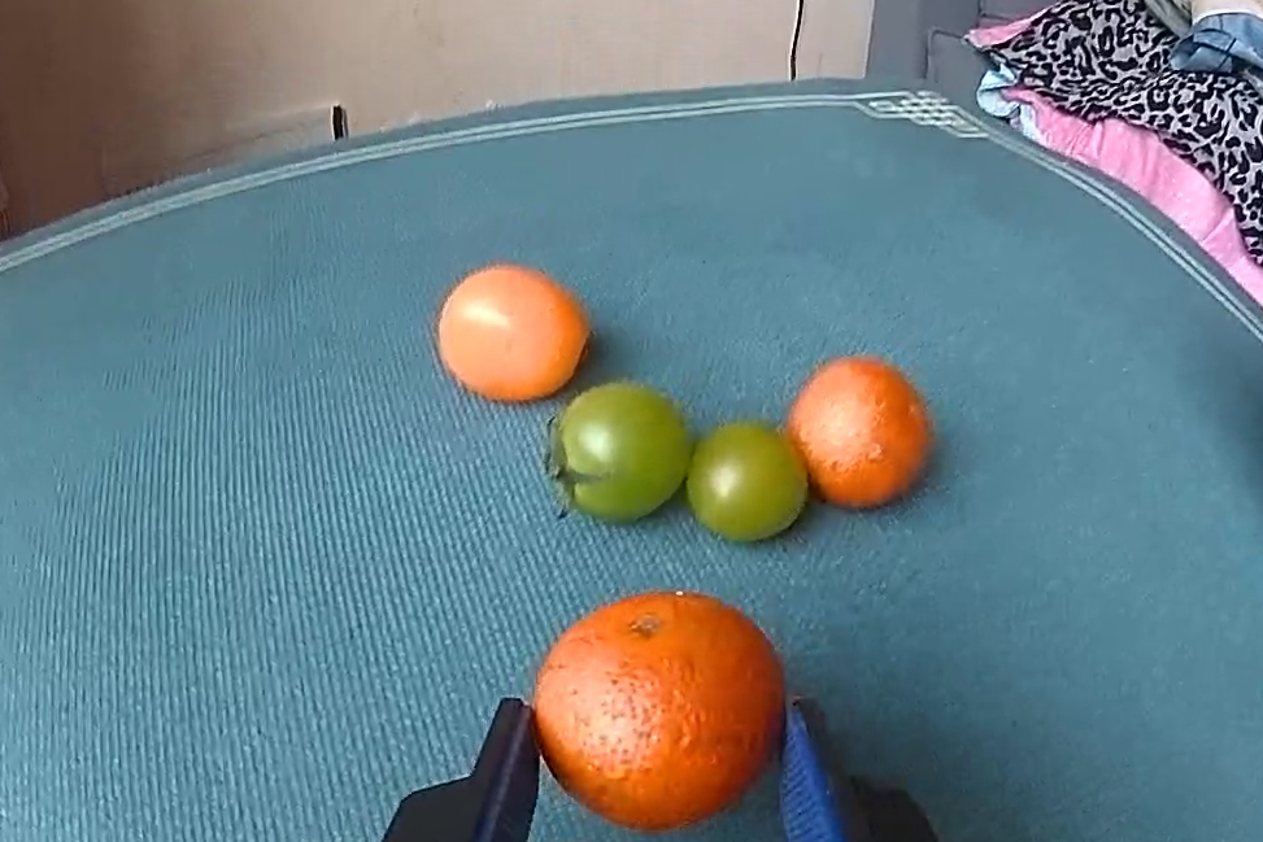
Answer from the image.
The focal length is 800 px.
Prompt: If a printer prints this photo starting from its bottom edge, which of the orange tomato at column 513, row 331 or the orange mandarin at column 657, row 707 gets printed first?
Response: the orange mandarin

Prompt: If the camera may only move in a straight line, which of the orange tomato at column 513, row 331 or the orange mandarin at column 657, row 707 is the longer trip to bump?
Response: the orange tomato

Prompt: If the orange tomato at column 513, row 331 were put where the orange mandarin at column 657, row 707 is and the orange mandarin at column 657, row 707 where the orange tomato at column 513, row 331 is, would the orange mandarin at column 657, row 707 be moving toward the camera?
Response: no

